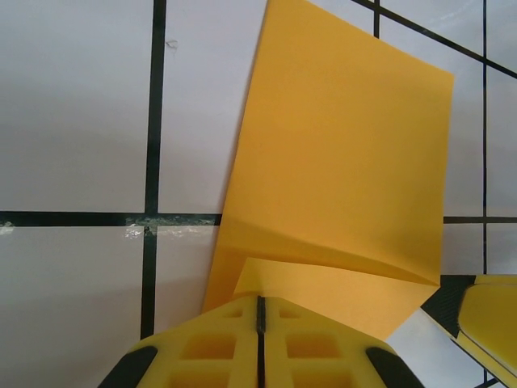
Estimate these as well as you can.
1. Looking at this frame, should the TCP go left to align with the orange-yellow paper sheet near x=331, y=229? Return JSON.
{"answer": false}
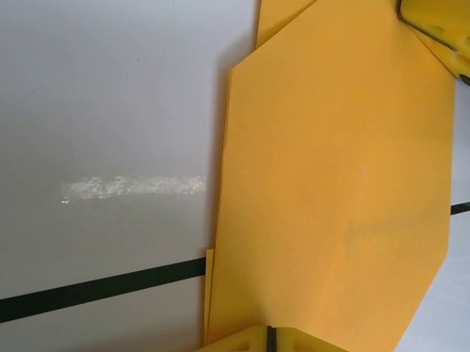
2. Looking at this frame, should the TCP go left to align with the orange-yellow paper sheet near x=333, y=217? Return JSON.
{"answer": false}
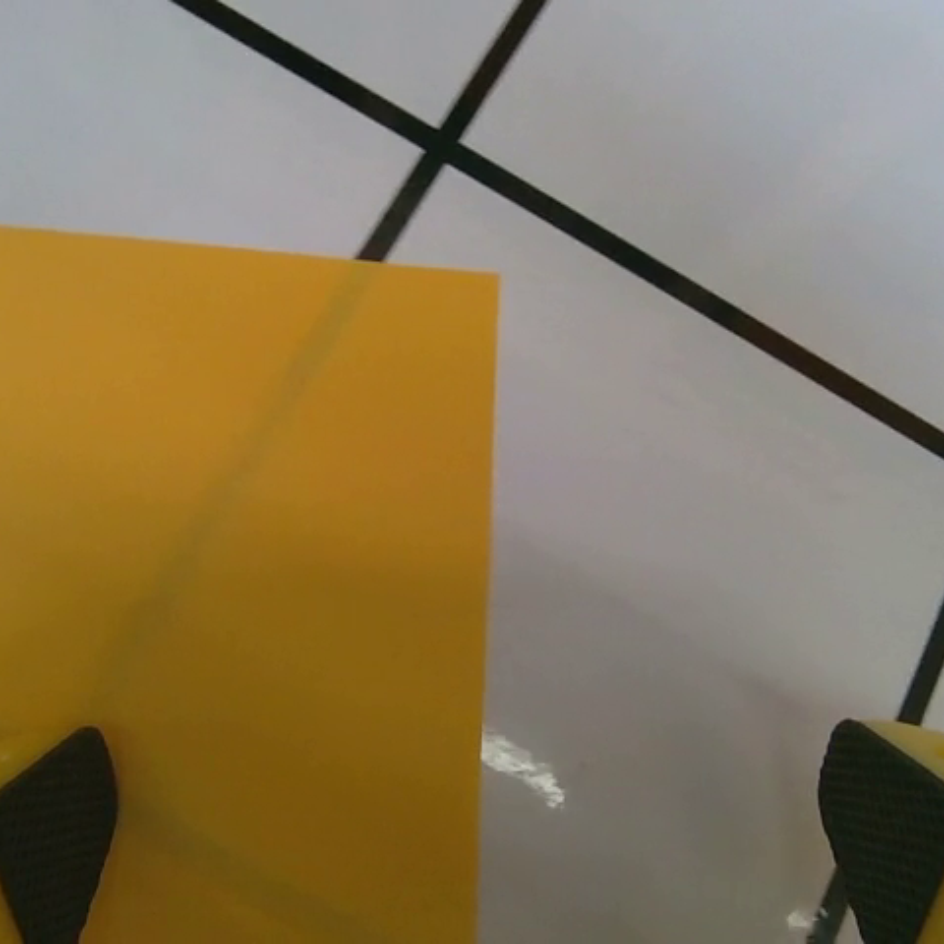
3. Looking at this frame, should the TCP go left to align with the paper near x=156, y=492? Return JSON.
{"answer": true}
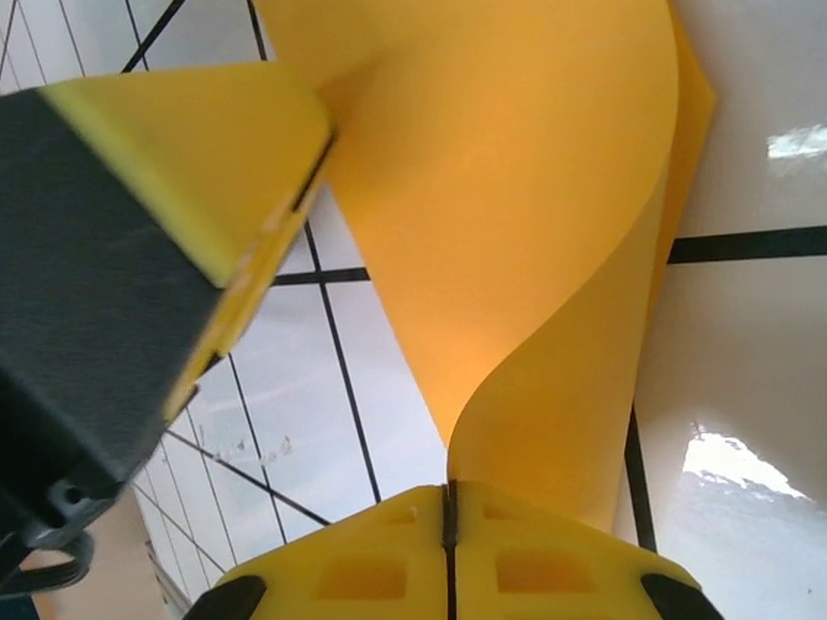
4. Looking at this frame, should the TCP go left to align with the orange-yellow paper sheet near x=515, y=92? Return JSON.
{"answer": false}
